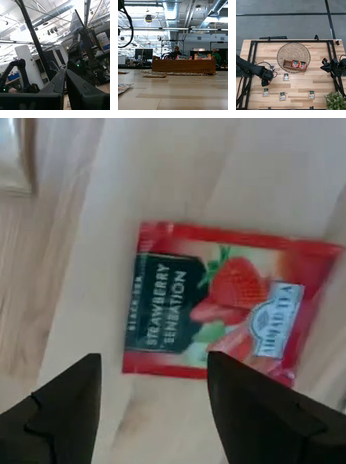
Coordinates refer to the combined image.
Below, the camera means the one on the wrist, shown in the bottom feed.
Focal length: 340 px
The red strawberry sachet seen at (229, 298) has a depth from the camera of 14 centimetres.
The lateral and vertical move bringing the gripper in line with the red strawberry sachet seen at (229, 298) is 3 centimetres right and 1 centimetre up.
